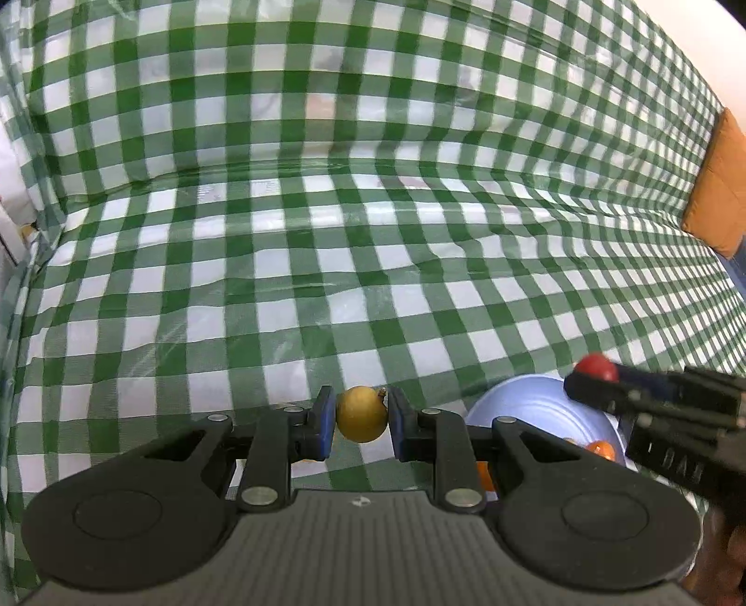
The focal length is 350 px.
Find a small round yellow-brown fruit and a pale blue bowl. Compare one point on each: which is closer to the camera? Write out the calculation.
Small round yellow-brown fruit: at (361, 414), depth ≈ 12.9 cm
Pale blue bowl: at (527, 405), depth ≈ 27.4 cm
Depths: 12.9 < 27.4
Closer to the camera: small round yellow-brown fruit
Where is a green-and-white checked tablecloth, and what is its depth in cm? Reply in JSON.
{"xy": [326, 232], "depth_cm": 34.6}
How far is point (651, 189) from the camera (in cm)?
55.4
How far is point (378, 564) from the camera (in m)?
0.04
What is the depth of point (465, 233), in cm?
38.6
